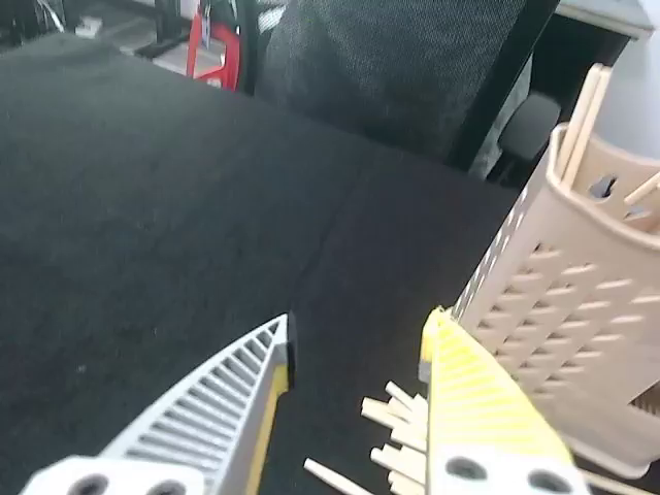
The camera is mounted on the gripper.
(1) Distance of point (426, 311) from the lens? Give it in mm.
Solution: 337 millimetres
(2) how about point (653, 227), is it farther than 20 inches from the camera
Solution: nope
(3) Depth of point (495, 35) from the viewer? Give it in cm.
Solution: 55.1 centimetres
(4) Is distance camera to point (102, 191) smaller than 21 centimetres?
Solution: nope
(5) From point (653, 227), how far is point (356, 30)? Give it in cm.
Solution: 48.0 centimetres
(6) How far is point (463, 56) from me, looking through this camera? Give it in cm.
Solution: 58.2 centimetres
